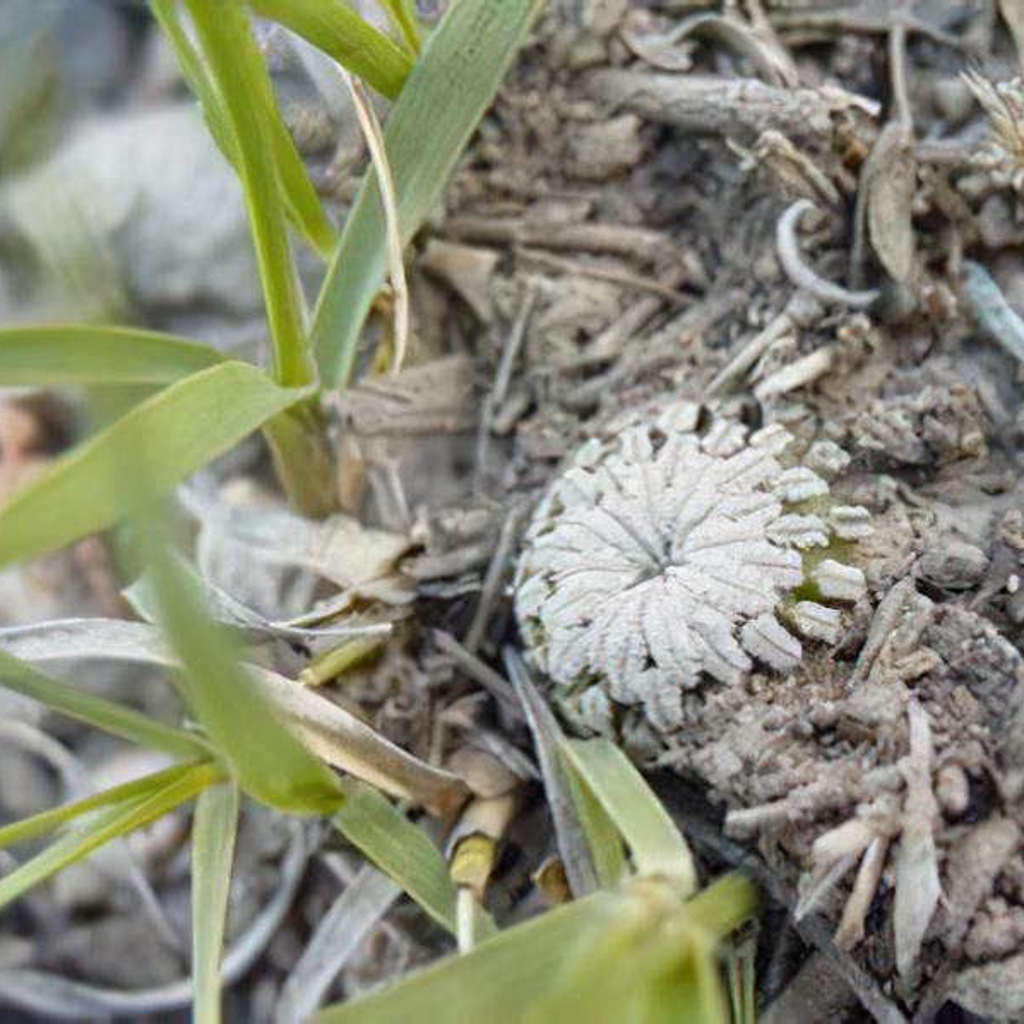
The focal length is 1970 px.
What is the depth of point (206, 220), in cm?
16.9
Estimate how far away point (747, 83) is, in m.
0.143
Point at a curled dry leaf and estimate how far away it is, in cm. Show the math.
Pixel: (916, 848)
Opposite edges: (910, 978), (920, 704)
Apparent span = sqrt((920 - 910)**2 + (978 - 704)**2) = 274 px
Physical span ~ 1.6 cm
Depth = focal length * physical span / apparent span = 1970 * 1.6 / 274 = 11.5 cm
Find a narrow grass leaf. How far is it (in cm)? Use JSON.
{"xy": [281, 694], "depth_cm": 12.6}
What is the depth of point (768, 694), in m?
0.121
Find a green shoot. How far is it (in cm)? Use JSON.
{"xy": [130, 461], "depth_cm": 9.9}
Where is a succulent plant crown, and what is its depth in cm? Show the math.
Pixel: (684, 565)
Opposite edges: (526, 644), (848, 459)
Apparent span = sqrt((848 - 526)**2 + (644 - 459)**2) = 371 px
Physical span ~ 2.4 cm
Depth = focal length * physical span / apparent span = 1970 * 2.4 / 371 = 12.7 cm
